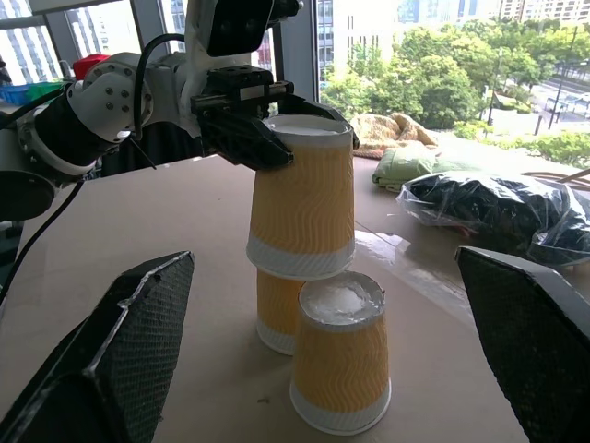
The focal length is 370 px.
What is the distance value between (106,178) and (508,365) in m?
0.731

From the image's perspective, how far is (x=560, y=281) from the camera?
71mm

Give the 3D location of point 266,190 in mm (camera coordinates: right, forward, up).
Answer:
(-15, 217, 20)

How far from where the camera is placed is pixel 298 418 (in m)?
0.243

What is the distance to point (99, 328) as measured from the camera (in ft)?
0.206

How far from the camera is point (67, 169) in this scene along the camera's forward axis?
1.033 feet

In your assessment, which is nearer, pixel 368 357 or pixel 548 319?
pixel 548 319

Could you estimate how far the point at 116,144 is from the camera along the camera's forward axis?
12.64 inches

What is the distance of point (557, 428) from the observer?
6.3 centimetres

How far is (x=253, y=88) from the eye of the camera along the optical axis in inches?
9.71

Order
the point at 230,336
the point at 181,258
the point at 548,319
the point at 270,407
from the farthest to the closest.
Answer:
the point at 230,336, the point at 270,407, the point at 181,258, the point at 548,319

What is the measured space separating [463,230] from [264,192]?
265 millimetres

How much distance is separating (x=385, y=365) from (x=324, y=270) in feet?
0.241

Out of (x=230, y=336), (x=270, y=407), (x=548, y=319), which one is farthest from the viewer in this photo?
(x=230, y=336)

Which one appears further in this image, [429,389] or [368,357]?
[429,389]

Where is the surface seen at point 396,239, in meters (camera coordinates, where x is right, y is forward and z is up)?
(0.124, 0.427, -0.018)

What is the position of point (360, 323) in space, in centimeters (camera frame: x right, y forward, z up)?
(3.9, 20.7, -5.6)

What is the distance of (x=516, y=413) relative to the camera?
0.074 meters

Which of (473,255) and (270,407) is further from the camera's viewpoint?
(270,407)

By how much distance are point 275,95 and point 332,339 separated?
169mm

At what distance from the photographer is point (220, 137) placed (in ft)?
0.713

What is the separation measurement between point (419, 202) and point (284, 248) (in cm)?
23.9

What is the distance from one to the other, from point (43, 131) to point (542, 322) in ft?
1.159
